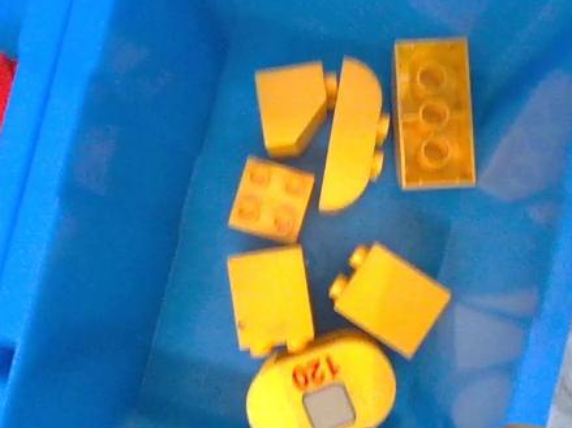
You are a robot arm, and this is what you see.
Along the image's vertical axis, the yellow brick at x=435, y=142 is displaced from the blue bin at x=106, y=332 in this direction: up.
If the blue bin at x=106, y=332 were picked up and set down at the yellow brick at x=435, y=142, it would have traveled across the image to the right.
